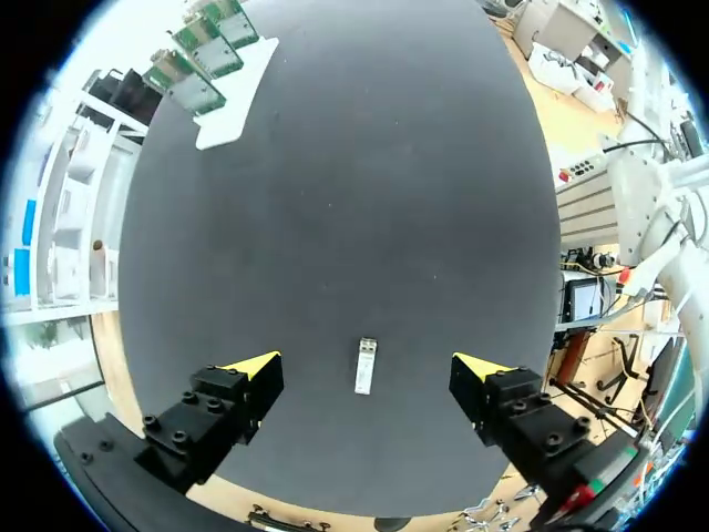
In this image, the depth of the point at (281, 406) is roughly 21.3 centimeters.
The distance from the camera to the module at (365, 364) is 20.1 centimeters.
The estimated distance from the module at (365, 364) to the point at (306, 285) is 9.1 centimeters.
